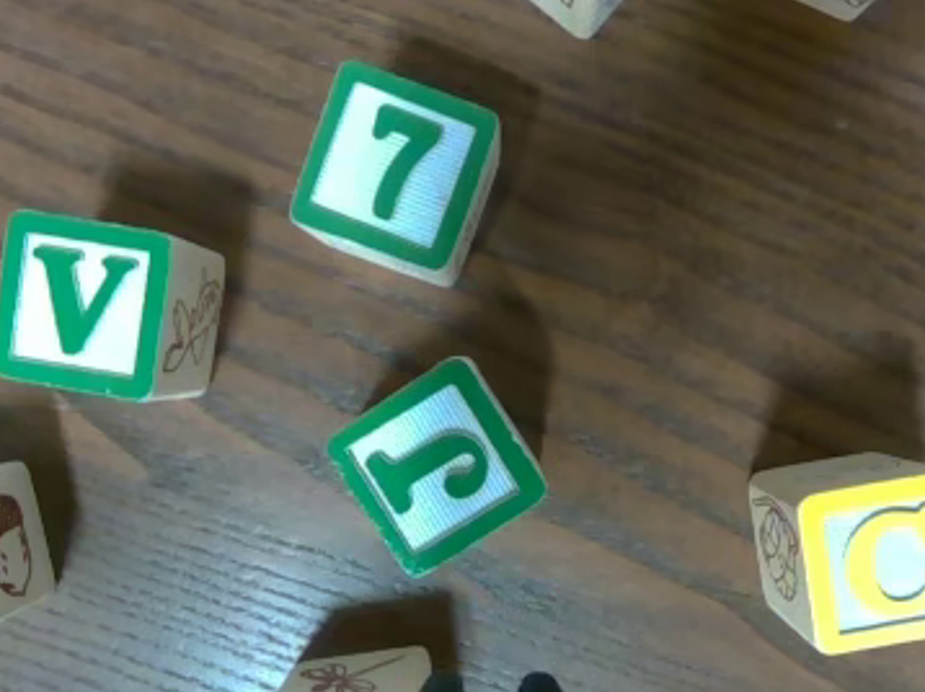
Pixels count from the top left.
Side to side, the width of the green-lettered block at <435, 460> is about 3 cm.
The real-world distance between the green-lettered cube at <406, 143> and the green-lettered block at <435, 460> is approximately 6 cm.
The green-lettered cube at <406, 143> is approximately 3 cm in width.
